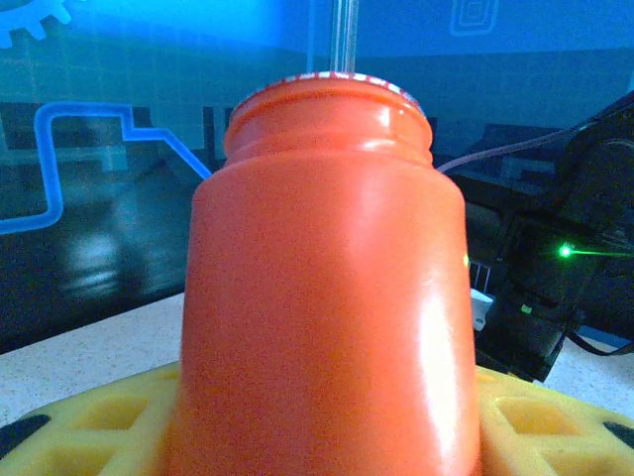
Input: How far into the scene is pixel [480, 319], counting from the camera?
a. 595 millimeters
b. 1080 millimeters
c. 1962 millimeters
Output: a.
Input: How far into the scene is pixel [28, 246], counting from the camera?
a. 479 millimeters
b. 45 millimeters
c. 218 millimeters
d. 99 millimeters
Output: a.
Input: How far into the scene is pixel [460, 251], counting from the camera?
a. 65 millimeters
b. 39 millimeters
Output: a.
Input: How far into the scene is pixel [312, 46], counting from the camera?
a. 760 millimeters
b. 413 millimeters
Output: a.
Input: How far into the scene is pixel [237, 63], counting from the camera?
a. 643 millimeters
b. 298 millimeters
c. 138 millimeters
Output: a.
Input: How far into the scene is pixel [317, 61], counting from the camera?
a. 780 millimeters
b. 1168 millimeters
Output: a.
